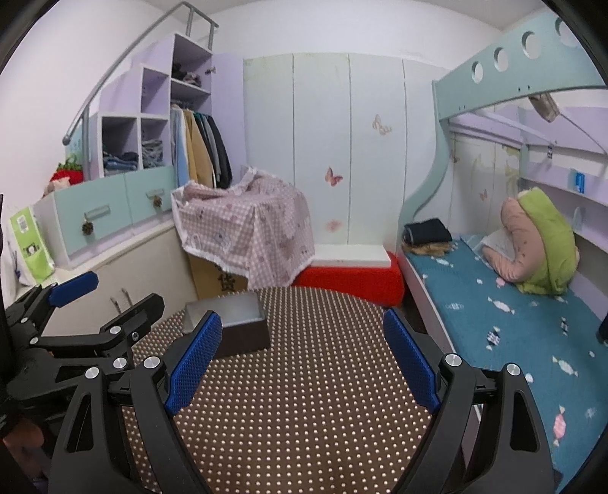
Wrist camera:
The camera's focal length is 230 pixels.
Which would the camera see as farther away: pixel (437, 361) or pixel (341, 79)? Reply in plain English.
Pixel (341, 79) is deeper.
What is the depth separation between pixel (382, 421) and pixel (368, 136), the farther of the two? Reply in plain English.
I'd say 1.20 meters.
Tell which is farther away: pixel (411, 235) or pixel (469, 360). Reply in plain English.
Pixel (411, 235) sits farther back.
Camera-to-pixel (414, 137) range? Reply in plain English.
Roughly 1.37 meters from the viewpoint.
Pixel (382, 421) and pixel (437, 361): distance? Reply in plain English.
They're about 0.25 meters apart.
